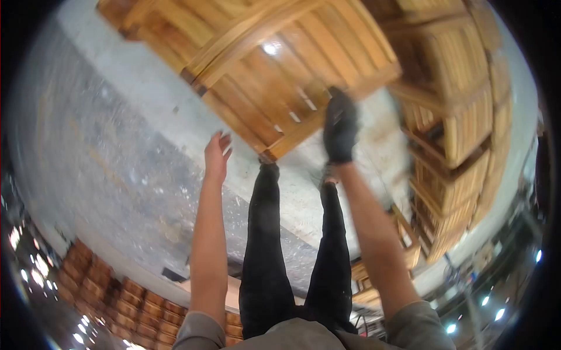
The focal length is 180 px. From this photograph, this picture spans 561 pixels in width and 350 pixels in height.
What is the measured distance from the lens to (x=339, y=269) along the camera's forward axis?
523mm

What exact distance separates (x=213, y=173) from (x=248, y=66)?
26.6cm

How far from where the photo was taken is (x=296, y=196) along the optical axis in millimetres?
1152

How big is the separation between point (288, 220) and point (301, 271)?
2.698ft

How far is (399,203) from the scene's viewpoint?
121.8 centimetres

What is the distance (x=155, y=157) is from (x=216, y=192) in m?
0.85

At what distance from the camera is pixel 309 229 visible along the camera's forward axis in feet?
4.45

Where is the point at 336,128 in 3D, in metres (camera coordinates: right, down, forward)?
(0.117, -0.093, 0.320)

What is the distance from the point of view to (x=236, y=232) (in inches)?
51.39

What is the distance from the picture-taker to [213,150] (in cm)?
42.9

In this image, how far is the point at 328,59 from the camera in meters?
0.35

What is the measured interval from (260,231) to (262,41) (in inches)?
20.82

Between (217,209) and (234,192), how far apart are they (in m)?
0.75

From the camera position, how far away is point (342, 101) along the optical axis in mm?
317

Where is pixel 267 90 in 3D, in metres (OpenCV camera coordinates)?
(-0.017, -0.204, 0.387)

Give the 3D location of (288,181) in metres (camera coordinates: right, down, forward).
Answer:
(0.084, 0.030, 1.085)

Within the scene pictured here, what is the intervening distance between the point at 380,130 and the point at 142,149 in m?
1.46

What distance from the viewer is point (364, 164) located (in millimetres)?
1013
